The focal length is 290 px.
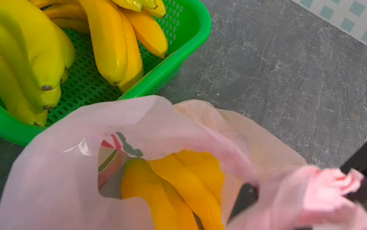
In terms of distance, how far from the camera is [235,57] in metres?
0.50

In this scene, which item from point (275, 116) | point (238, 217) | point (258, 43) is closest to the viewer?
point (238, 217)

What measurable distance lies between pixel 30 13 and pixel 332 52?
1.638 feet

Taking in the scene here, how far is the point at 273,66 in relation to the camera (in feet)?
1.63

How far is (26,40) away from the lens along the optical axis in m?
0.35

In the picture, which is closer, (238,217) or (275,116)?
(238,217)

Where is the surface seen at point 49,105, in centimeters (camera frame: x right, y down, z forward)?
(-12.8, -1.4, 34.4)

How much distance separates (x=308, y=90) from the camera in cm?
47.0

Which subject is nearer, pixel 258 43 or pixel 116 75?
pixel 116 75

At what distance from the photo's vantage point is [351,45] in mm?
554

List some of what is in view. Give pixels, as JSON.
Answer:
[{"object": "banana", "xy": [172, 227]}]

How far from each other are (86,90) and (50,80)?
0.10 metres

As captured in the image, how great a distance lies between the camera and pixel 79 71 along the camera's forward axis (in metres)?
0.45

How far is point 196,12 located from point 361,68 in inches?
14.24

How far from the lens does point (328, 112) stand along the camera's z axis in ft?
1.47

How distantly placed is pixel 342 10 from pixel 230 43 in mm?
329

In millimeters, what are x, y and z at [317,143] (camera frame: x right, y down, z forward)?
(201, 43, 414)

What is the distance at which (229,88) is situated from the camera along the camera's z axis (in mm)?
459
